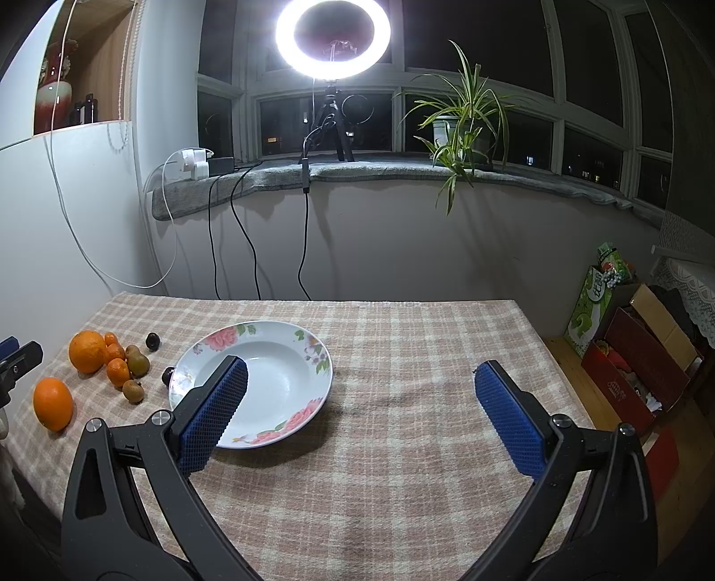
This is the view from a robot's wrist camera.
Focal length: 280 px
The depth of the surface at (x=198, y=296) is 0.66 meters.
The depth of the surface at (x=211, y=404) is 0.07 meters.
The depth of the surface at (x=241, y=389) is 0.10 meters.
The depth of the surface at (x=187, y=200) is 0.53 meters.
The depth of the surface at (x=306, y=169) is 0.49 meters.
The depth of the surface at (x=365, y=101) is 1.09 meters.
